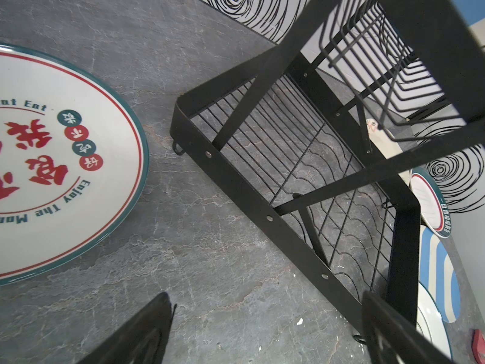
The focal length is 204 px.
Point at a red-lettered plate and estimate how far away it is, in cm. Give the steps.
Pixel: (41, 158)
Endpoints: (63, 61), (63, 262)
Size in the image = 262 - 61 = 201 px
Physical size ~ 18.6 cm
Depth = focal length * physical size / size in the image = 204 * 18.6 / 201 = 18.9 cm
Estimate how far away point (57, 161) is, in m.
0.19
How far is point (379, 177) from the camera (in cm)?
14.0
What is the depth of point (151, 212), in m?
0.23
